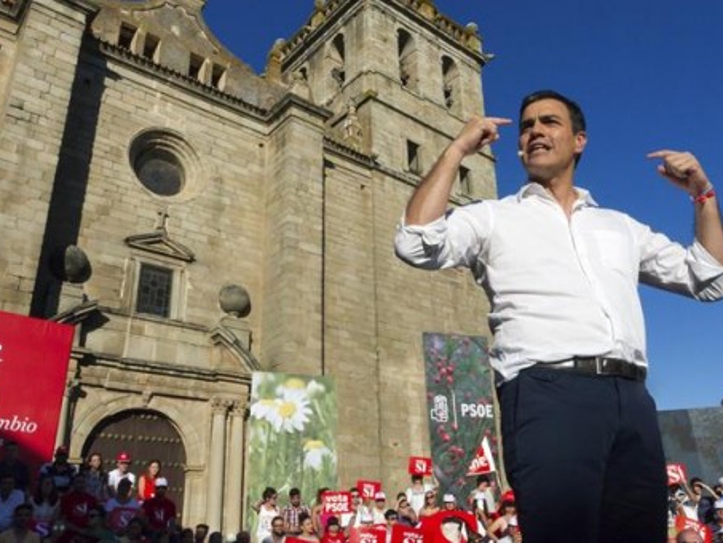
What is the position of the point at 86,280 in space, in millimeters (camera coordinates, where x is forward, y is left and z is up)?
(12445, 5464, -174)

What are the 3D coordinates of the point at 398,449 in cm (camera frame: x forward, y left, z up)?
(1511, -91, -437)

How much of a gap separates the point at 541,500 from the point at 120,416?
1197cm

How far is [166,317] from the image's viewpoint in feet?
44.1

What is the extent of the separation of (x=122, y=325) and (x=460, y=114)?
15967mm

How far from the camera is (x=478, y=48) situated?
26.2 metres

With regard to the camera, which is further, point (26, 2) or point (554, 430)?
point (26, 2)

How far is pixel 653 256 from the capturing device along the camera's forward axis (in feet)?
7.01

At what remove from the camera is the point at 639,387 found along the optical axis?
5.56ft

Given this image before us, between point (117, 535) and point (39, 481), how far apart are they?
1.16 m

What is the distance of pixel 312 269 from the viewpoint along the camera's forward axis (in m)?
14.9

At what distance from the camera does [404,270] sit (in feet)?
58.6

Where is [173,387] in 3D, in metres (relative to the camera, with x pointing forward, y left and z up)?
(12.67, 3.83, -2.36)

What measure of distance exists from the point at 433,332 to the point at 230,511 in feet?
23.3

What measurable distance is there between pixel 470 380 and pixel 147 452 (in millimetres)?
8225

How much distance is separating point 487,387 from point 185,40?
41.0ft

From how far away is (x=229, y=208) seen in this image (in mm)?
15480

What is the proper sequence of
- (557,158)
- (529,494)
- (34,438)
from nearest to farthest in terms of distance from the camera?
(529,494) → (557,158) → (34,438)

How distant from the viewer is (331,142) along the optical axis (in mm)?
17906

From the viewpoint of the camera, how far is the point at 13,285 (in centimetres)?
1056

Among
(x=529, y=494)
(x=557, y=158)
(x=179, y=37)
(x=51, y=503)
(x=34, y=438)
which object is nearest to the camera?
(x=529, y=494)

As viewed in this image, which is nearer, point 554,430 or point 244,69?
point 554,430

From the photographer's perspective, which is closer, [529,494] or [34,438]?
[529,494]
